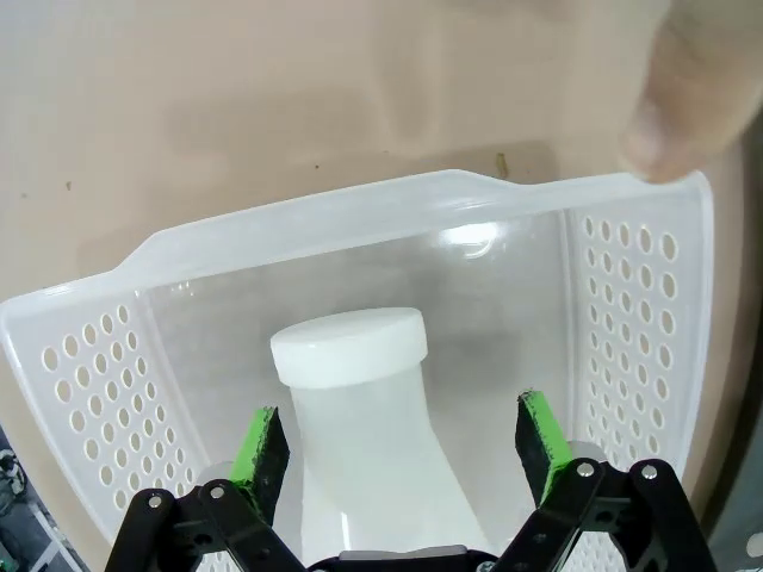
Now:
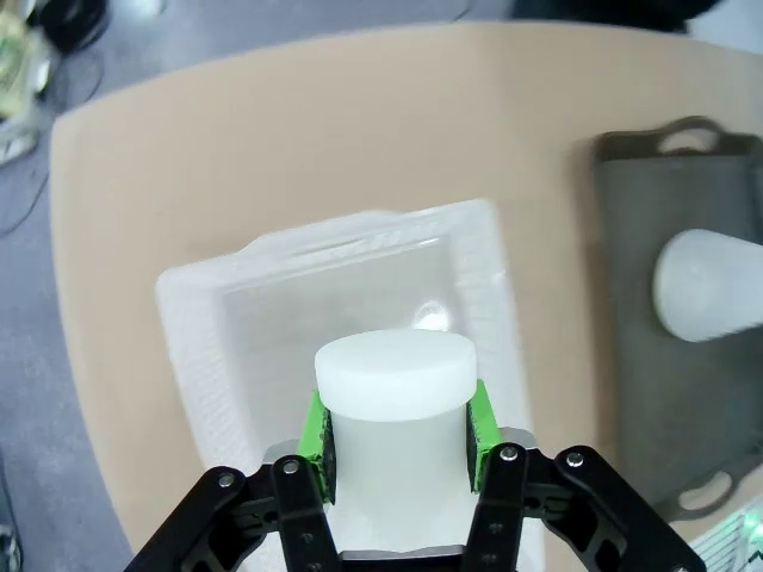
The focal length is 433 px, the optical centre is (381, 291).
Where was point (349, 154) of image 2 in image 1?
[397, 14]
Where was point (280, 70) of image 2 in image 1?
out of view
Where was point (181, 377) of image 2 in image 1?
[72, 476]
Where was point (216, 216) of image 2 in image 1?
[136, 136]
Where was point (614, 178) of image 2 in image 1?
out of view
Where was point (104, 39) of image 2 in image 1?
out of view
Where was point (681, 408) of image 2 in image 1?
out of view
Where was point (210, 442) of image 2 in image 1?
hidden
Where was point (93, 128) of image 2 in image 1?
out of view
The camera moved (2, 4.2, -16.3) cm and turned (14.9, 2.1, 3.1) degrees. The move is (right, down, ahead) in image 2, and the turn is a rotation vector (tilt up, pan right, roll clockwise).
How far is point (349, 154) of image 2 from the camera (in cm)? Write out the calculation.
Match in image 1: (397, 14)
Lens distortion: too large to triangulate
Depth by eye ≈ 32.7 cm
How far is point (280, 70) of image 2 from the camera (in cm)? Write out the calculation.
Match in image 1: out of view, so can't triangulate
Depth by eye ≈ 32.2 cm
